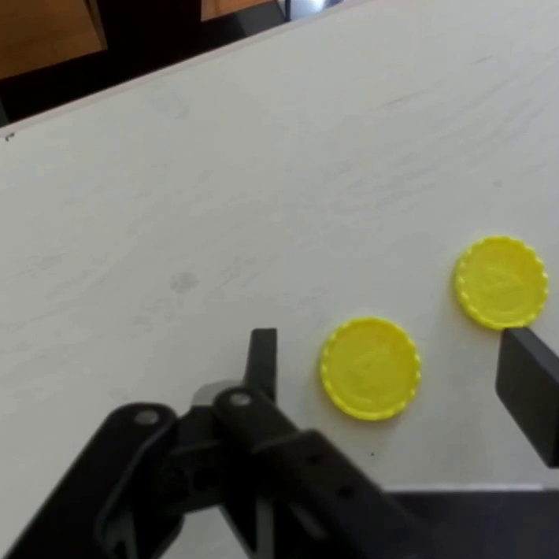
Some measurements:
Turn the image a quarter turn counterclockwise. Which of the round yellow token located at (x=501, y=282) or the yellow circular plastic disc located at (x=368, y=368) would then be further left? -> The round yellow token.
If the robot collected items in top-down order as shown in the photo, which of the yellow circular plastic disc or the round yellow token located at (x=501, y=282) would be collected earlier? -> The round yellow token.
If you stood beside the camera facing the same way as the lens, which side is the yellow circular plastic disc on, right or left? -> Right.
Suppose a robot labels objects in order along a horizontal pass, and the round yellow token located at (x=501, y=282) gets a later label than the yellow circular plastic disc. Did it start at the right or left? -> Left.
